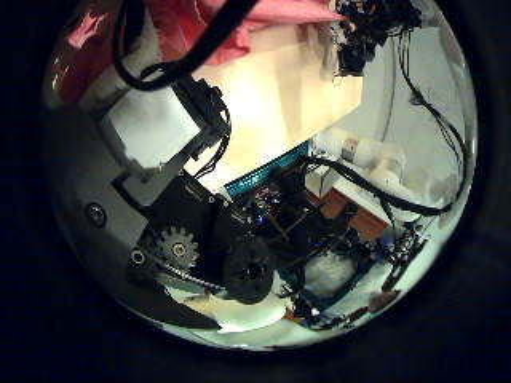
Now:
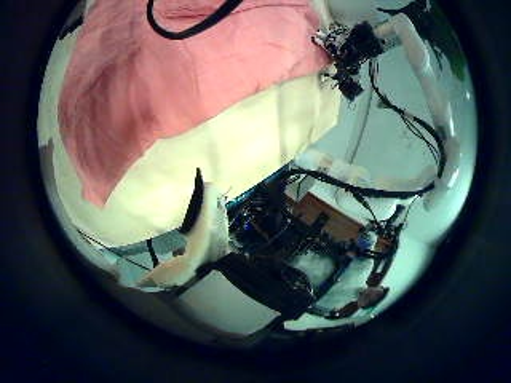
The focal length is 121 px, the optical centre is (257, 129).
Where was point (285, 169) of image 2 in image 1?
[303, 153]
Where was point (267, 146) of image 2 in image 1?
[276, 112]
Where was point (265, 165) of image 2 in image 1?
[276, 138]
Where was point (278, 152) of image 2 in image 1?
[292, 124]
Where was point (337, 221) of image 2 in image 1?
[362, 219]
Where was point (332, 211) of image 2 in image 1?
[357, 208]
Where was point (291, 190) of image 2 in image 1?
[314, 185]
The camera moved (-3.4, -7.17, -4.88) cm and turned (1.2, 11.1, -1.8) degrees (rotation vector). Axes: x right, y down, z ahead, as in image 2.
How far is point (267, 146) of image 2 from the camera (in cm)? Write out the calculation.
Match in image 1: (276, 112)
Lens distortion: small
Without the rotation = (276, 112) rotated by (-1.2, -11.1, 1.8) degrees = (253, 115)
Shift in y = 115 - 146 = -31 px
Pixels from centre = 115 - 129 = -14 px
Depth = (focal length · move down - pixels from centre · move ahead) / shift = (121 · (-7.17) - (-14) · (-4.88)) / (-31) = (-867.57 - 68.32) / (-31) = -935.89 / (-31) = 30.2 cm
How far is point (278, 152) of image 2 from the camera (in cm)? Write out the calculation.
Match in image 1: (292, 124)
Lens distortion: small
Without the rotation = (292, 124) rotated by (-1.2, -11.1, 1.8) degrees = (268, 127)
Shift in y = 127 - 152 = -25 px
Pixels from centre = 127 - 129 = -2 px
Depth = (focal length · move down - pixels from centre · move ahead) / shift = (121 · (-7.17) - (-2) · (-4.88)) / (-25) = (-867.57 - 9.76) / (-25) = -877.33 / (-25) = 35.1 cm
